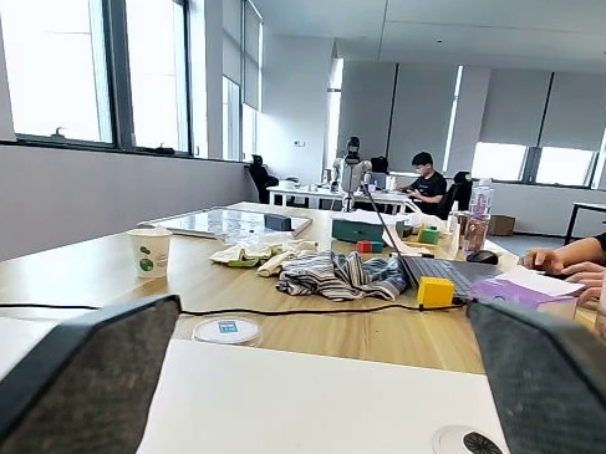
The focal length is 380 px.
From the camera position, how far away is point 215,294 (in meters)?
0.62

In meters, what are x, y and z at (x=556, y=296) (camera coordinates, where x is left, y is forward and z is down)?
(-0.364, 0.523, 0.100)

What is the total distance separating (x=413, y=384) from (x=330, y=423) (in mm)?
111

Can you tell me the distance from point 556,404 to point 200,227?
112.3 centimetres

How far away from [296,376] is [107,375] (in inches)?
13.04

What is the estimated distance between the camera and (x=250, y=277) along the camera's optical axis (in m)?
0.72

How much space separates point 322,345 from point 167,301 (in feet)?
1.34

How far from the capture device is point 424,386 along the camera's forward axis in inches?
14.43

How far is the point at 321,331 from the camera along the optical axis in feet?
1.67

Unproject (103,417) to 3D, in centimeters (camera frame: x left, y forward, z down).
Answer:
(3.5, 6.4, 3.3)

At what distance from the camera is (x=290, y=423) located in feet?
0.99

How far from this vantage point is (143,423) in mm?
77

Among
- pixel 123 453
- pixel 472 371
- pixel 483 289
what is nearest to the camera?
pixel 123 453

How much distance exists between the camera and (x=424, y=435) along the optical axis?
29.5cm

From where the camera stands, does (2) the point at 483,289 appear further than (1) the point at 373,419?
Yes

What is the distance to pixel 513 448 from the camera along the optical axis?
0.235ft

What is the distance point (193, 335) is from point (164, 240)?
299mm

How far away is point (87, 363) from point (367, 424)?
300 mm

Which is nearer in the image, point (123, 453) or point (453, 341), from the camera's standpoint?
point (123, 453)

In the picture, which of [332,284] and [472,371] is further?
[332,284]

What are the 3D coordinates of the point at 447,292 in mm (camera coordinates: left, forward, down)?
(-247, 627, 113)

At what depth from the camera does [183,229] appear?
1076mm

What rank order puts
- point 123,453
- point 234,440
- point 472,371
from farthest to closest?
point 472,371 → point 234,440 → point 123,453
